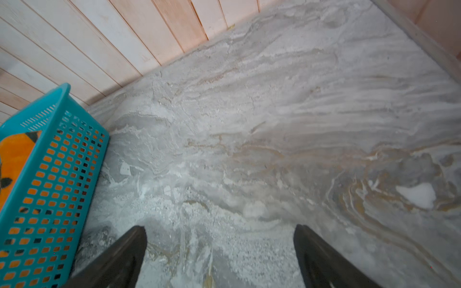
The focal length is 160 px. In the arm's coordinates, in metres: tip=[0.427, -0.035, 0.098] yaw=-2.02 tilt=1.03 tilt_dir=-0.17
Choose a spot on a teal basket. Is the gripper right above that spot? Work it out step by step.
Teal basket: at (44, 212)
Where the gripper would land: (258, 236)
Offset right in the picture ≈ -0.285 m
Offset up in the picture ≈ 0.025 m
Picture right, in the arm's axes = (cos(yaw), sin(yaw)) = (cos(-2.02), sin(-2.02)) = (-0.434, -0.901)
Picture up, in the arm's axes = (-sin(yaw), cos(yaw)) = (0.901, -0.434)
Move = offset right × picture right + offset up × picture up = -0.285 × (-0.434, -0.901) + 0.025 × (0.901, -0.434) = (0.146, 0.246) m
Target = tip + move = (0.427, -0.035) + (0.146, 0.246) = (0.573, 0.211) m
Length of the move = √(0.146² + 0.246²) = 0.286 m
Lined up (within 0.02 m)? 0.286 ≥ 0.02, so no
